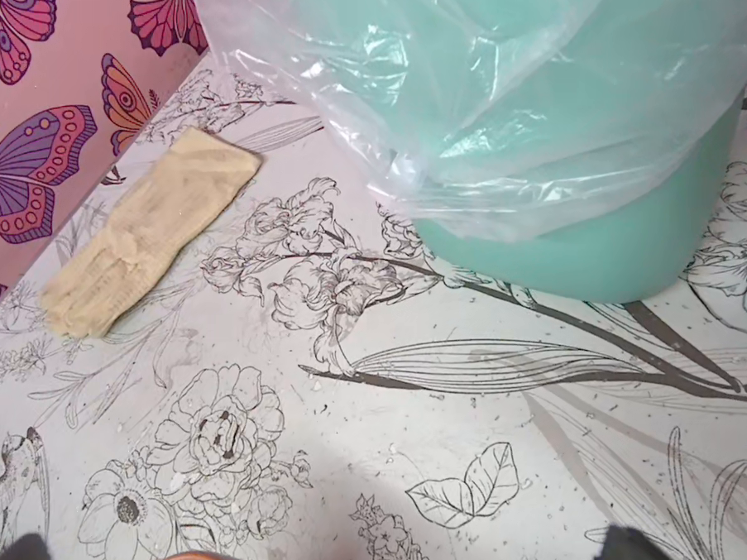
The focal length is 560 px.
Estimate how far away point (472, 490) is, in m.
0.32
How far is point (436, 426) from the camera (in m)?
0.35
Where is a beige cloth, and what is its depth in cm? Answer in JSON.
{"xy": [192, 184], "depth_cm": 58.5}
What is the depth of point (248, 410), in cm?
41.2
